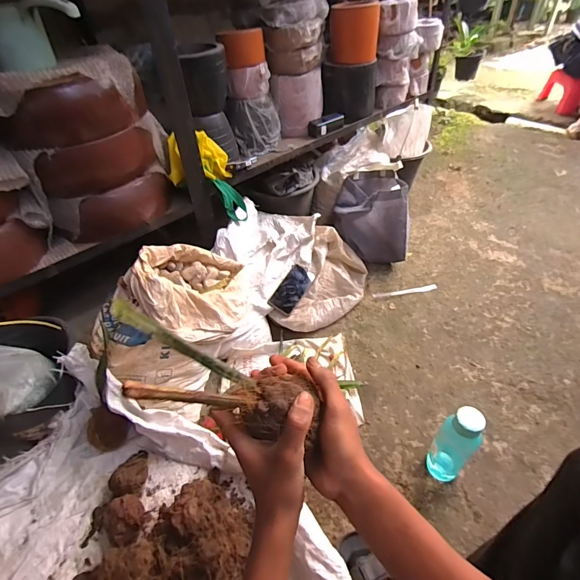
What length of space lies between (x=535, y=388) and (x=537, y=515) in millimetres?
532

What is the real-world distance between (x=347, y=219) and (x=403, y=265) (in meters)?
0.256

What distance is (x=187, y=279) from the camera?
0.935 metres

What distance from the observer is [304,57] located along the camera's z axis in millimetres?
1122

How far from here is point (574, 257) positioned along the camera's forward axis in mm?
1187

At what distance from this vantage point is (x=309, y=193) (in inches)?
52.29

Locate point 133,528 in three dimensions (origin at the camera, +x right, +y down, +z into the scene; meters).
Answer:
(-0.281, 0.428, 0.639)

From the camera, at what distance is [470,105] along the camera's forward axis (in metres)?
2.214

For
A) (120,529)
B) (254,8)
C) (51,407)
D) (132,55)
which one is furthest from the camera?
(254,8)

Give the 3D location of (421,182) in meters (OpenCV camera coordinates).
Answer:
(0.585, -0.481, 1.586)

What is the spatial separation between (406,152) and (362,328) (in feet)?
2.576

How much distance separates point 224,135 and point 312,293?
0.561 m

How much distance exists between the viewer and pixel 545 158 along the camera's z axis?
1682 mm

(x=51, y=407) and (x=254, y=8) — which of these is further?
(x=254, y=8)

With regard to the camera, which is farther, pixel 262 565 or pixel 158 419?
pixel 158 419

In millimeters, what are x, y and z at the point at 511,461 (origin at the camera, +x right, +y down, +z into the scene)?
(469, 365, 756)

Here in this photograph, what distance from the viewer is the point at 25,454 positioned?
0.750 meters

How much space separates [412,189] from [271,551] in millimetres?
1512

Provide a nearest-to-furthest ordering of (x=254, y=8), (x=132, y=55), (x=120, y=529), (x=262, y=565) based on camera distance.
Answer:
(x=262, y=565), (x=120, y=529), (x=132, y=55), (x=254, y=8)

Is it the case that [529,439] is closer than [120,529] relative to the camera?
No

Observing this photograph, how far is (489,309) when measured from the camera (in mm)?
1058

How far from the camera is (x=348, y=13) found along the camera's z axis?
3.750 feet

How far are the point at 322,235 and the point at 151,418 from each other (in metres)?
0.709
